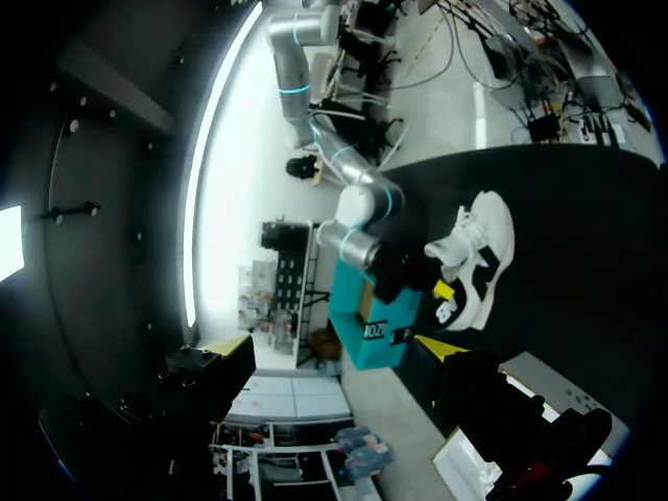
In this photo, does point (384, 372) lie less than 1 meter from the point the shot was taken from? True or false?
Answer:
False.
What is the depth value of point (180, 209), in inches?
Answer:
92.5 inches, roughly.
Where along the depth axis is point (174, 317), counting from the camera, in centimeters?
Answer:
Close to 286.7 centimeters.
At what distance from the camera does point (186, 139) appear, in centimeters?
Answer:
Maybe 229.3 centimeters.
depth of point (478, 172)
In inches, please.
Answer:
I'd estimate 16.3 inches.
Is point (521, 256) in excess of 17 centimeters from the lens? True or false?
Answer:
True.
